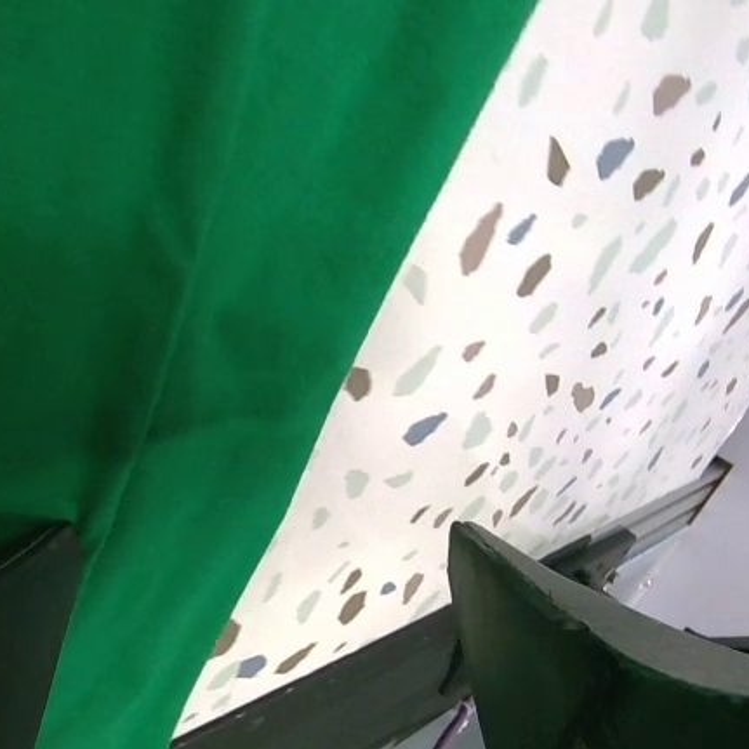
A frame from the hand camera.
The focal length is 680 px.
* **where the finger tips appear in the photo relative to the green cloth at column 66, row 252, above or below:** Below.
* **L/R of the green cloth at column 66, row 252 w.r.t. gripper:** Left.
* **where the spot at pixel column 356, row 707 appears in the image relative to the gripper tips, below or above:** Below.
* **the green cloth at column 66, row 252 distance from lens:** 11 centimetres.
